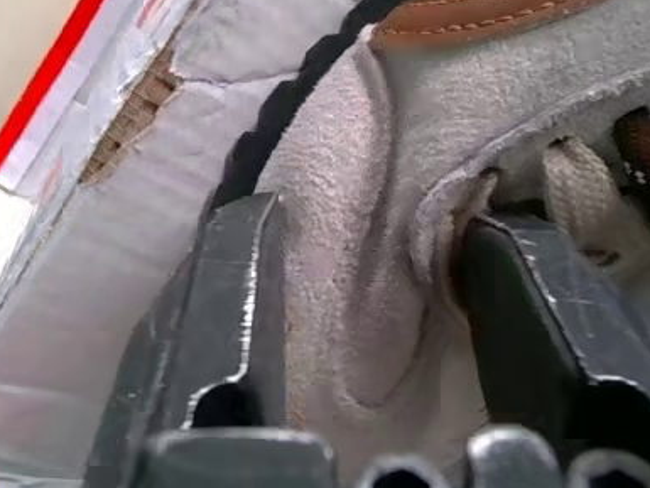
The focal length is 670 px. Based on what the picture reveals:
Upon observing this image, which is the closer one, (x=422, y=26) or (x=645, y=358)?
(x=645, y=358)

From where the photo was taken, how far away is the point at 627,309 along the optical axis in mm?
69

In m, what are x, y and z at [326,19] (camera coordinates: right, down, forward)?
(0.000, -0.039, 0.112)

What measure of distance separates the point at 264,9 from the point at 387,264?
0.147 ft

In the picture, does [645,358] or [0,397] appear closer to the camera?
[645,358]

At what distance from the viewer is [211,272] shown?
76 mm

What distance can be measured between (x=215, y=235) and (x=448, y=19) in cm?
4.4

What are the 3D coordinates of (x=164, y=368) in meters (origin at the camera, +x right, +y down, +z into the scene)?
(-0.015, 0.012, 0.063)

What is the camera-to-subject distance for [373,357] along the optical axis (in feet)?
0.349

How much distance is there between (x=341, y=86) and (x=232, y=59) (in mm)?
20

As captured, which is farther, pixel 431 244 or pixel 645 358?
pixel 431 244

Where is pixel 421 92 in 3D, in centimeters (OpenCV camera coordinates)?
(1.3, -2.1, 9.2)

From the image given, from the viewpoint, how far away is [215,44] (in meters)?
0.102

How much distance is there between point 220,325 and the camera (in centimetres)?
6.7

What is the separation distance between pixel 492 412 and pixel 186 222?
0.057 meters

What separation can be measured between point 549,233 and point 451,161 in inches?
0.70

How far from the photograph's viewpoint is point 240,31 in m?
0.103

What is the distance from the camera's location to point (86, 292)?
0.108 metres

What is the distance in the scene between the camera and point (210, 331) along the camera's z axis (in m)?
0.066

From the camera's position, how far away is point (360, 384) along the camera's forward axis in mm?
107
